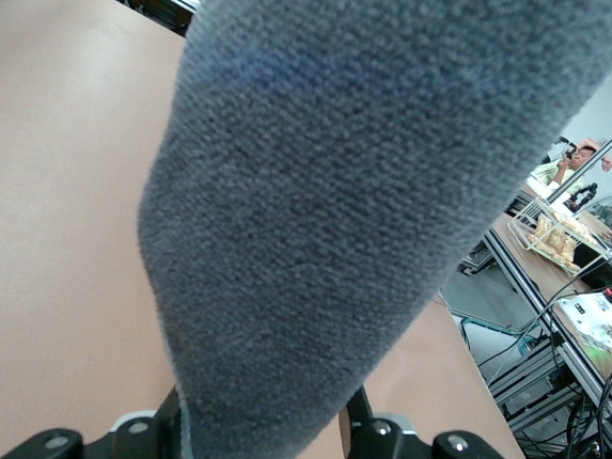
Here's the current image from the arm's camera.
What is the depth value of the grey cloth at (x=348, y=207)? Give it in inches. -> 3 inches.
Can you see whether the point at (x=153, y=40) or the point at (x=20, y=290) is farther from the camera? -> The point at (x=153, y=40).
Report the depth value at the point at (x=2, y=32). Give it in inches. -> 31 inches.
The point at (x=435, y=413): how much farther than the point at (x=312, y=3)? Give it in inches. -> 23 inches.
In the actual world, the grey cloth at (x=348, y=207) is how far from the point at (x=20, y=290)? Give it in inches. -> 19 inches.
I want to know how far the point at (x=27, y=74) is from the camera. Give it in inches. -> 29 inches.
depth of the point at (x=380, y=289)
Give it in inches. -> 4 inches.
